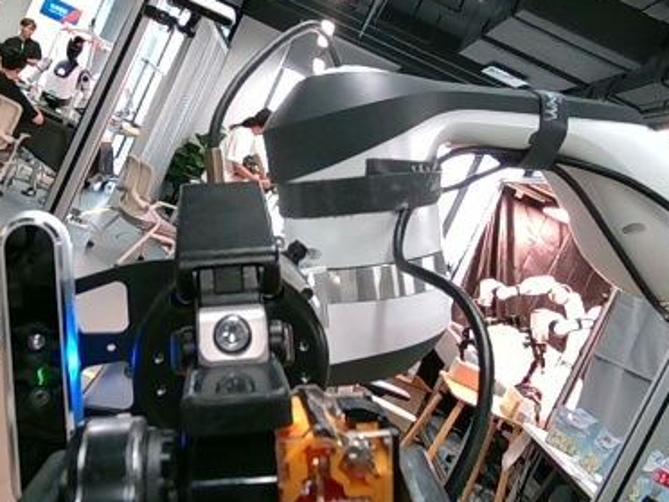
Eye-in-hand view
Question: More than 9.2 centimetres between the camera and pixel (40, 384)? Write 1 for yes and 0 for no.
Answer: 1

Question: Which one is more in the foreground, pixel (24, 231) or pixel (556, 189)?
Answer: pixel (24, 231)

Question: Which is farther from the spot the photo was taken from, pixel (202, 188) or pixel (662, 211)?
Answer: pixel (662, 211)

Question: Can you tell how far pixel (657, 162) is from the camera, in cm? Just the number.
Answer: 46.4

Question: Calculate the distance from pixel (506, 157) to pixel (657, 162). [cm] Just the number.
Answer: 9.8

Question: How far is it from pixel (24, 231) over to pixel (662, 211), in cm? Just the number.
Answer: 40.8

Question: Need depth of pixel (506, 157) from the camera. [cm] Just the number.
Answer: 46.2

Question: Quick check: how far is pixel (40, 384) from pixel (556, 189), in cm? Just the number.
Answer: 39.7

